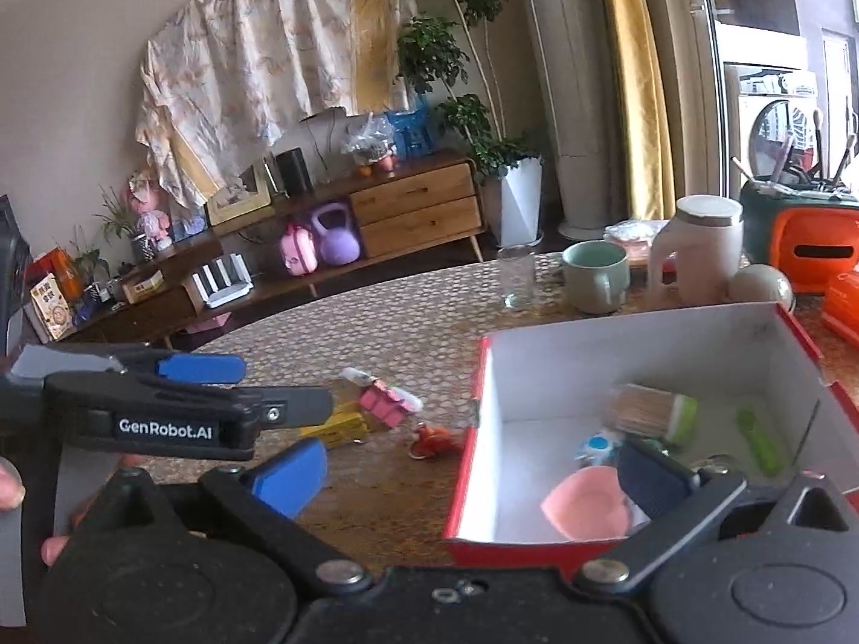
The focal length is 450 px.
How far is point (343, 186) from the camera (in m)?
1.752
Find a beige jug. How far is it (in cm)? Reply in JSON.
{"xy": [695, 249], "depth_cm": 48.2}
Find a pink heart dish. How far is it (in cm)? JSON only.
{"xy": [583, 508], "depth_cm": 33.0}
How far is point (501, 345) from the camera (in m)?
0.389
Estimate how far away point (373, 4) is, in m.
1.495
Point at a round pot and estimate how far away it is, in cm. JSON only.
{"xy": [759, 288], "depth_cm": 43.0}
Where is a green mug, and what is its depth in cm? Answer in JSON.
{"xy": [595, 276], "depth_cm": 52.6}
